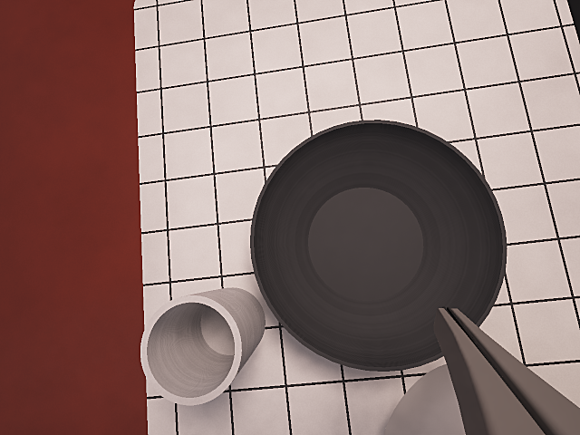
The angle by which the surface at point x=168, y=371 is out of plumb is 0 degrees.
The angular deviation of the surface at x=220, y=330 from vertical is 90 degrees.
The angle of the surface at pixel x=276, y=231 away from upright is 44 degrees.
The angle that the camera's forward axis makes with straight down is 10 degrees.
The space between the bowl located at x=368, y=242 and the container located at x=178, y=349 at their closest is 1.0 cm.
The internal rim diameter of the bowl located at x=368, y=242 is 12.9 cm.
